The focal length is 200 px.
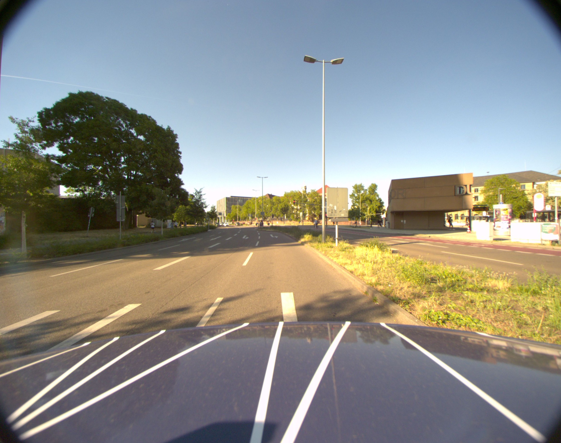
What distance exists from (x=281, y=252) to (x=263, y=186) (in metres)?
38.3

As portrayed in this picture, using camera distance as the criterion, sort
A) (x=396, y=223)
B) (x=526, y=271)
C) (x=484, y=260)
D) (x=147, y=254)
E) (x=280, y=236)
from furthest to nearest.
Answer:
(x=396, y=223) > (x=280, y=236) > (x=147, y=254) > (x=484, y=260) > (x=526, y=271)

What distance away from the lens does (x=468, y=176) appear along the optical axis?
25390 mm

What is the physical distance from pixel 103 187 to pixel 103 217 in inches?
382

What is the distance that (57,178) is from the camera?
962 cm

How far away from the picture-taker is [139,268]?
7722 millimetres

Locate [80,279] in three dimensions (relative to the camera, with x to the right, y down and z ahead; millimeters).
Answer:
(-6551, 1808, 6422)

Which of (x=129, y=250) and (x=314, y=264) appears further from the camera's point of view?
(x=129, y=250)

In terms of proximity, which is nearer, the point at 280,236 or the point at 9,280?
the point at 9,280

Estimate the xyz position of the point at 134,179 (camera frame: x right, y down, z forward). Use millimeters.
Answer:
(-24774, -7511, 33226)

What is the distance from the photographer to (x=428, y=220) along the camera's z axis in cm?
3027

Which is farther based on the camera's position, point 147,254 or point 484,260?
point 147,254

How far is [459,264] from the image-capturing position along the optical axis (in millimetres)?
7470

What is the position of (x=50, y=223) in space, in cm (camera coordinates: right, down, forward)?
(-3123, -1, 2662)

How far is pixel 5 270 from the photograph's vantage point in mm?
7464

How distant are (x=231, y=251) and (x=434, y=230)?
3046 centimetres

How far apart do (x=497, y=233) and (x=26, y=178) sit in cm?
3129

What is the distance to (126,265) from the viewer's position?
851cm

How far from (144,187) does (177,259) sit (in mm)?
20564

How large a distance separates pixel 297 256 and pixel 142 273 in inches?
244

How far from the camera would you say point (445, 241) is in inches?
582

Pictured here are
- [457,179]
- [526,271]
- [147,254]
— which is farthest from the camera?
[457,179]

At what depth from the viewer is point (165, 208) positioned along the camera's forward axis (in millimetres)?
20002
